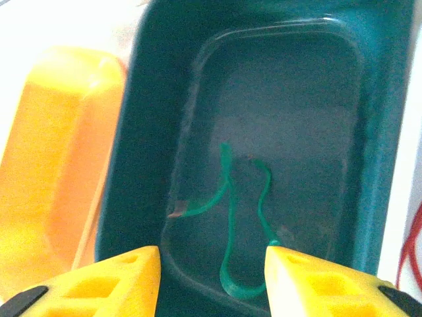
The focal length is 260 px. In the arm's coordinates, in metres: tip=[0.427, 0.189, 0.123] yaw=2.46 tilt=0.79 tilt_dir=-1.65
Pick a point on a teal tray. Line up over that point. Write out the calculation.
Teal tray: at (152, 99)
Where the gripper would land: (286, 233)
Offset right in the picture ≈ -0.085 m
Offset up in the picture ≈ 0.102 m
Picture right, in the arm's axes = (cos(yaw), sin(yaw)) = (cos(2.46), sin(2.46)) = (-0.777, 0.630)
Picture up, in the arm's axes = (-sin(yaw), cos(yaw)) = (-0.630, -0.777)
Move = offset right × picture right + offset up × picture up = -0.085 × (-0.777, 0.630) + 0.102 × (-0.630, -0.777) = (0.002, -0.133) m
Goal = tip + move = (0.427, 0.189) + (0.002, -0.133) = (0.429, 0.056) m
Length of the move = √(0.002² + (-0.133)²) = 0.133 m
Lined up before moving (within 0.02 m)? 0.133 ≥ 0.02, so no
